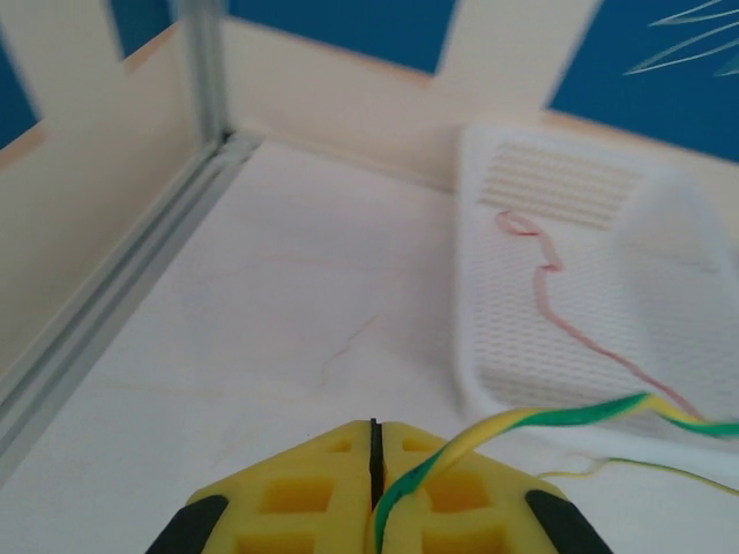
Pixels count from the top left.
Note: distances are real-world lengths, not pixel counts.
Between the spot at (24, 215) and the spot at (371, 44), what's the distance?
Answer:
About 37.0 centimeters
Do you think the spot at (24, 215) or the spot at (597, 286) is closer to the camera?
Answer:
The spot at (24, 215)
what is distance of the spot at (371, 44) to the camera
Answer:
About 49.4 centimeters
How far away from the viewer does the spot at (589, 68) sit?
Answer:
About 45.7 centimeters
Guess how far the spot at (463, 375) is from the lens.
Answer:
About 29.6 centimeters
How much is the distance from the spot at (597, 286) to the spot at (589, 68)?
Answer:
About 23.1 centimeters
